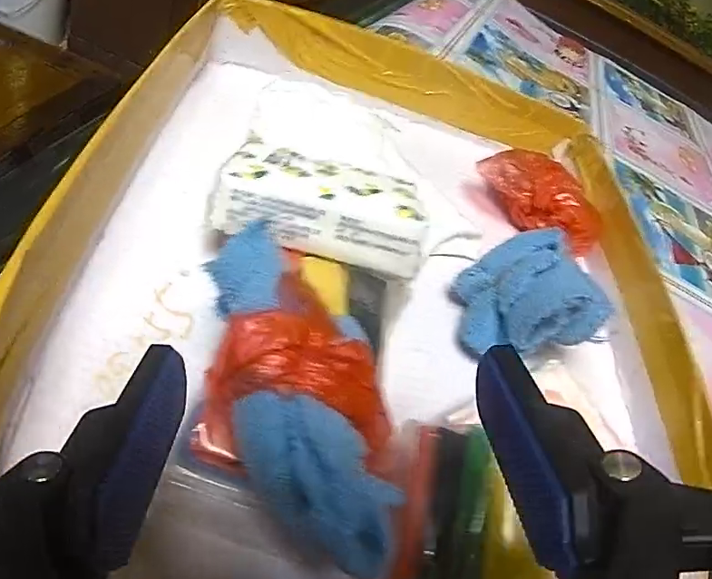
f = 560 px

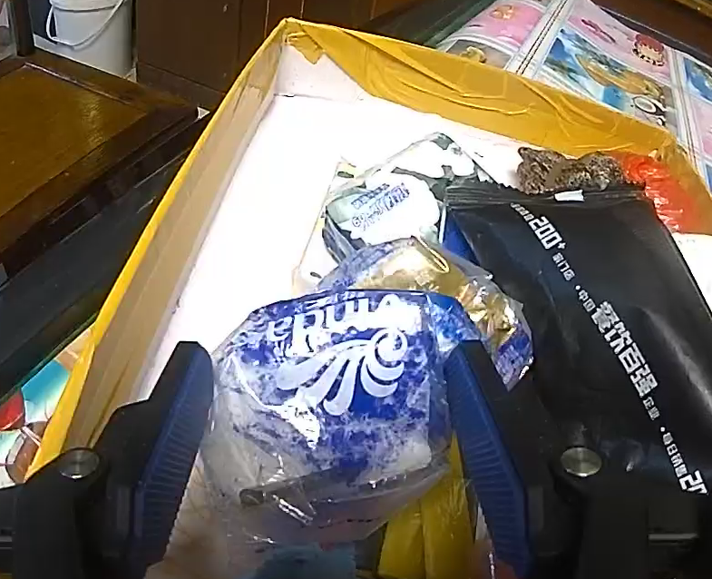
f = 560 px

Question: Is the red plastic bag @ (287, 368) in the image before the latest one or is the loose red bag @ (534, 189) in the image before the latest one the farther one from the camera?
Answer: the loose red bag

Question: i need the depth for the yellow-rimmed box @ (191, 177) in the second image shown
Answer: 17.3 centimeters

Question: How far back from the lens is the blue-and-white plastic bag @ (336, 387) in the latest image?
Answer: 11.7 centimeters

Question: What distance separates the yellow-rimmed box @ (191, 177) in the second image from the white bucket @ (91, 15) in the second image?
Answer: 173.2 centimeters

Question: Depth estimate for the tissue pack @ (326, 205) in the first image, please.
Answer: 18.3 centimeters

